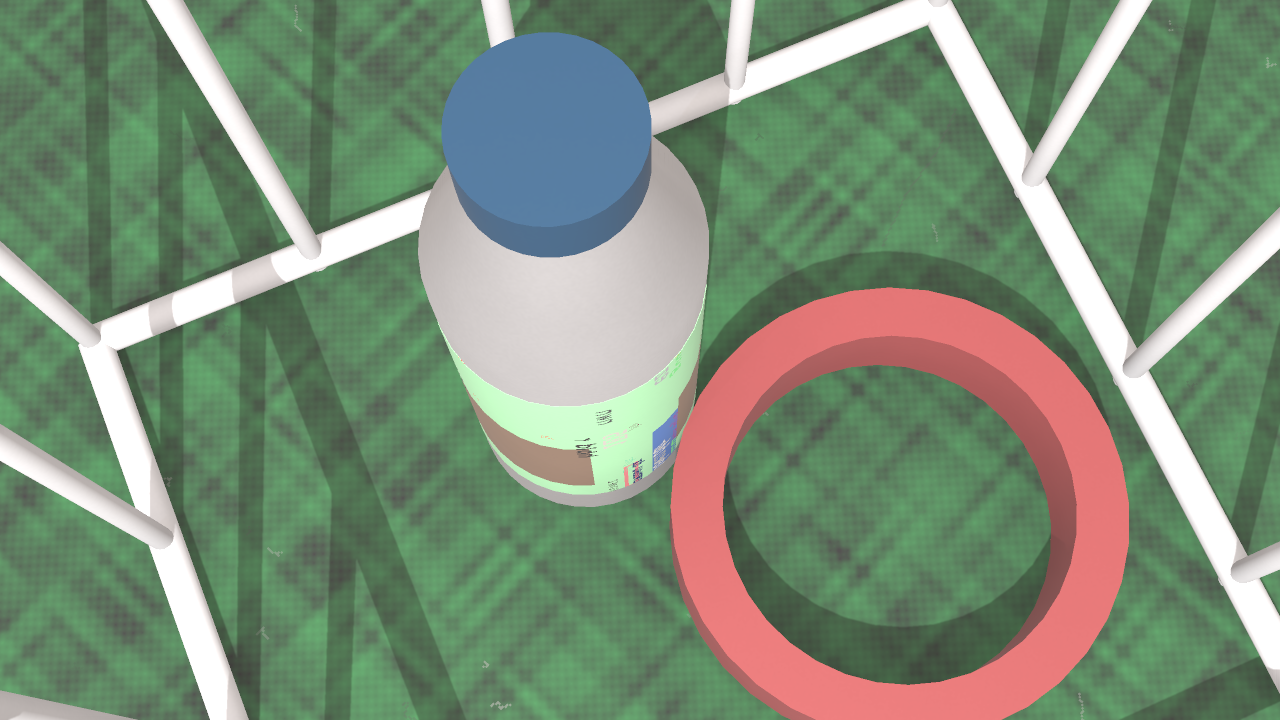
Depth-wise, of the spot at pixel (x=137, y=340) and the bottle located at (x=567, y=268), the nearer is the bottle located at (x=567, y=268).
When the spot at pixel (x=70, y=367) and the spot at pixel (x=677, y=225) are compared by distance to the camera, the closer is the spot at pixel (x=677, y=225).
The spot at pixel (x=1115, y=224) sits 401 millimetres from the camera.
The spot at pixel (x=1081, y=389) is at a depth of 365 millimetres.
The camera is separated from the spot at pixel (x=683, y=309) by 278 millimetres.
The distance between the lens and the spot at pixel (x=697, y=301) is 283 millimetres.
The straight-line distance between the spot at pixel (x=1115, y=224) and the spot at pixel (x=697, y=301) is 159 millimetres.
